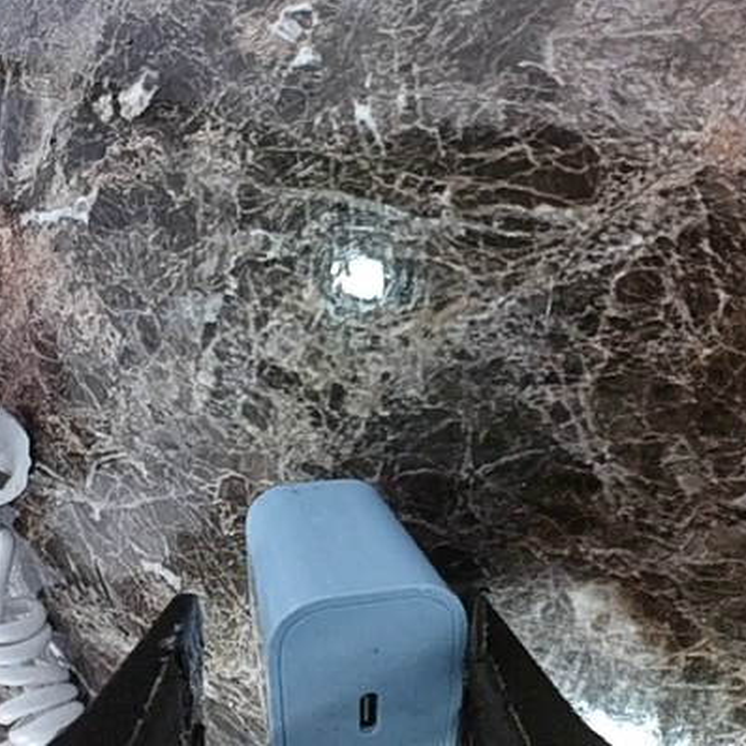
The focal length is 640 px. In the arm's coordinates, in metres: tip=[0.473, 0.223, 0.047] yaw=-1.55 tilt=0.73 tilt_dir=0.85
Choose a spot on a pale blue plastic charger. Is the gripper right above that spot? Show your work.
Pale blue plastic charger: pixel (361, 622)
Spot straight below the gripper: (327, 623)
Offset right in the picture ≈ 0.012 m
Offset up in the picture ≈ 0.007 m
Picture right, in the arm's axes = (cos(yaw), sin(yaw)) = (cos(-1.55), sin(-1.55)) = (0.021, -1.000)
Picture up, in the arm's axes = (-sin(yaw), cos(yaw)) = (1.000, 0.021)
Move = offset right × picture right + offset up × picture up = 0.012 × (0.021, -1.000) + 0.007 × (1.000, 0.021) = (0.007, -0.012) m
Goal = tip + move = (0.473, 0.223) + (0.007, -0.012) = (0.480, 0.211) m
Length of the move = √(0.007² + (-0.012)²) = 0.014 m
Lined up (within 0.02 m)? 0.014 < 0.02, so yes
